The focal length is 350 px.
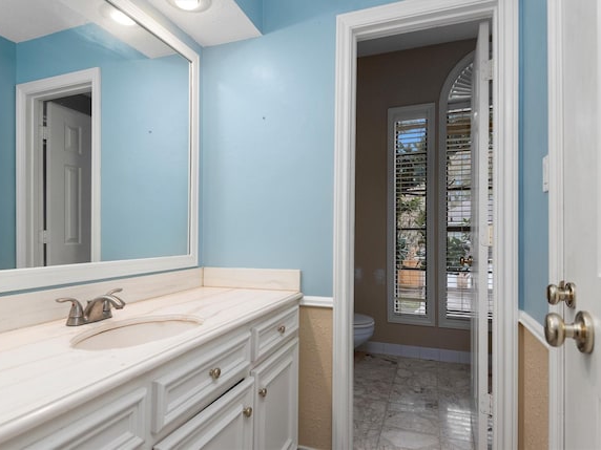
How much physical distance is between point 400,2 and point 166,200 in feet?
4.78

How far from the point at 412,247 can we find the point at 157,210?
7.34ft

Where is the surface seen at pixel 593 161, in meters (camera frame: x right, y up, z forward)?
(0.51, 0.11, 0.60)

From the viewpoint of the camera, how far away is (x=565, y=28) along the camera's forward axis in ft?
2.54

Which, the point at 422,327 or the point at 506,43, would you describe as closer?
the point at 506,43

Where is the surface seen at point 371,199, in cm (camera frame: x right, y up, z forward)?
(66, 24, 324)

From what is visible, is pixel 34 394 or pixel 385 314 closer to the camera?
pixel 34 394

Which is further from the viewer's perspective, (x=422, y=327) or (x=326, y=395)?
(x=422, y=327)

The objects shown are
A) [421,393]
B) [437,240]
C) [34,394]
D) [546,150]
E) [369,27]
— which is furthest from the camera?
[437,240]

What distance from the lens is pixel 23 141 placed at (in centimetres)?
113

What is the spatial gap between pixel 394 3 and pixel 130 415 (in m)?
1.85

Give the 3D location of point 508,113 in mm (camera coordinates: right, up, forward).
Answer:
(846, 454, 1406)

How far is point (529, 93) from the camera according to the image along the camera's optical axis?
1288mm

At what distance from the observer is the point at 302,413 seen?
1725 millimetres

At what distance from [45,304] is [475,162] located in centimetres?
195

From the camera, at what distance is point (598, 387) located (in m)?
0.57

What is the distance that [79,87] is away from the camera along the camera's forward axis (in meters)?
1.32

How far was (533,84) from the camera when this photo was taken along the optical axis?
1224mm

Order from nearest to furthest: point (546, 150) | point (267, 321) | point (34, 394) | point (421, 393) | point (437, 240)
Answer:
1. point (34, 394)
2. point (546, 150)
3. point (267, 321)
4. point (421, 393)
5. point (437, 240)

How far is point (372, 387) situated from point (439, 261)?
121 centimetres

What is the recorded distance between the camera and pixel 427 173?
3049mm

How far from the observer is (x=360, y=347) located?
324 centimetres

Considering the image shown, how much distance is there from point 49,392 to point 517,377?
5.14ft
